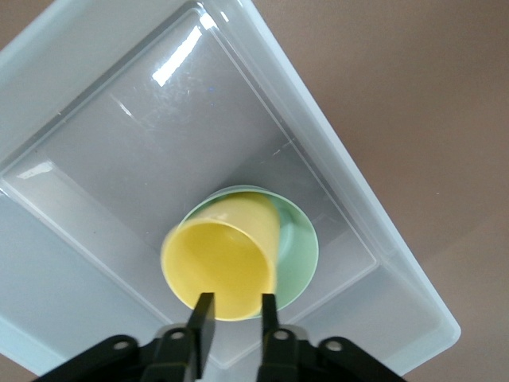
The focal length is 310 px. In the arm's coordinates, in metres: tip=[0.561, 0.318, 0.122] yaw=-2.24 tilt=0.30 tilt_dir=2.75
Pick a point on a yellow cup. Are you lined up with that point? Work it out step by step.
Yellow cup: pixel (221, 251)
Spot straight below the gripper: (233, 215)
Error right in the picture ~ -0.011 m
Error up in the picture ~ -0.025 m
Picture right, in the arm's axes = (cos(yaw), sin(yaw)) = (cos(-2.24), sin(-2.24)) = (-0.620, -0.784)
Picture up, in the arm's axes = (-sin(yaw), cos(yaw)) = (0.784, -0.620)
Move = error right * picture right + error up * picture up = -0.011 * (-0.620, -0.784) + (-0.025) * (0.784, -0.620) = (-0.013, 0.024) m
Goal = tip + move = (0.561, 0.318) + (-0.013, 0.024) = (0.548, 0.342) m
Distance to move = sqrt((-0.013)**2 + 0.024**2) = 0.027 m
Lined up (within 0.02 m)? 0.027 >= 0.02, so no
